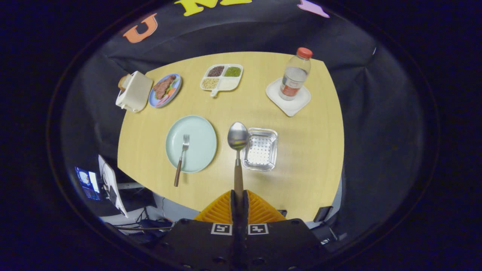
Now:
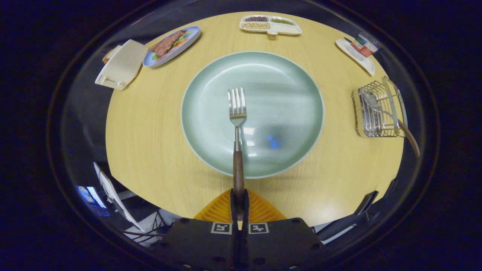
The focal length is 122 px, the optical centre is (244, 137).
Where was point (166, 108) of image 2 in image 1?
[160, 136]
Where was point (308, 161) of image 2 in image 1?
[209, 170]
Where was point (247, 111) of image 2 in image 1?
[188, 145]
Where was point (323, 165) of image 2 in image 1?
[216, 174]
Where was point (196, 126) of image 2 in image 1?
[170, 148]
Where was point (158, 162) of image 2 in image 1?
[154, 161]
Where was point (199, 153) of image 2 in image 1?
[169, 159]
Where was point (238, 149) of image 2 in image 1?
[180, 160]
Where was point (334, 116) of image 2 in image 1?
[227, 151]
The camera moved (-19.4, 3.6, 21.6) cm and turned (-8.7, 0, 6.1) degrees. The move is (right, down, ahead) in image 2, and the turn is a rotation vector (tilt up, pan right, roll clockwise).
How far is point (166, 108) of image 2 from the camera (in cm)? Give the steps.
Same point in image 1: (160, 136)
Lens distortion: too large to triangulate
Depth by eye ~ 19.4 cm
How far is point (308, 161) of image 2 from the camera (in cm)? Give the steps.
Same point in image 1: (209, 170)
Lens distortion: too large to triangulate
Depth by eye ~ 15.6 cm
